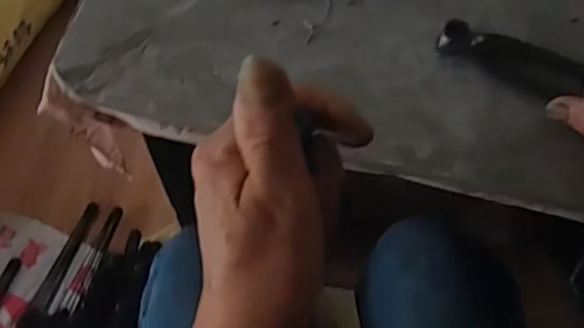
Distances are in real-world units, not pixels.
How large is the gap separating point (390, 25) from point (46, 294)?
0.917 metres

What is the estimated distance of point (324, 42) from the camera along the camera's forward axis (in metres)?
0.418

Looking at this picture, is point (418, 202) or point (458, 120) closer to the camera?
point (458, 120)

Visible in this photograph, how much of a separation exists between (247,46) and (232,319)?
0.230 metres

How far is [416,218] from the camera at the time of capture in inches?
21.94

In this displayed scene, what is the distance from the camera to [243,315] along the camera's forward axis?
0.232m

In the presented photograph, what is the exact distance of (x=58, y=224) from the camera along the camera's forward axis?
47.09 inches

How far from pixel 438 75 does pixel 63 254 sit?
0.923 m

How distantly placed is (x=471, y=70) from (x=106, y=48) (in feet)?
0.835

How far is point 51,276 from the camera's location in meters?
1.117

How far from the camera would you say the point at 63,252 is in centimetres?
113.2

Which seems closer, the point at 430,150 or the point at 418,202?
the point at 430,150

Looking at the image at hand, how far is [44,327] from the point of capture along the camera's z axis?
1074 millimetres

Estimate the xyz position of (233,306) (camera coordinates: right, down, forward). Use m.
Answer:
(-0.023, 0.054, 0.233)

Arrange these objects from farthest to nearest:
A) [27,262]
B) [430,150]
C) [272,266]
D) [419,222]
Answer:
[27,262] → [419,222] → [430,150] → [272,266]

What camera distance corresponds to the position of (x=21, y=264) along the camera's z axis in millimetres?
1127

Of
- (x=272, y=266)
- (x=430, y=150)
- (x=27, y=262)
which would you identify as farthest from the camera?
(x=27, y=262)

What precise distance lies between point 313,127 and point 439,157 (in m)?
0.167

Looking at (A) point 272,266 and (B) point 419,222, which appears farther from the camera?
(B) point 419,222

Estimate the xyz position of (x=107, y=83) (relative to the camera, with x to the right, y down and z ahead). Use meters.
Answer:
(-0.127, -0.056, 0.399)

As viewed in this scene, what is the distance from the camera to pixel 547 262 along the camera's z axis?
3.681ft

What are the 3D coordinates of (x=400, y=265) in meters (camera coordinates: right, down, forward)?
(0.096, 0.089, 0.553)

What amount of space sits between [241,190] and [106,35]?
0.772ft
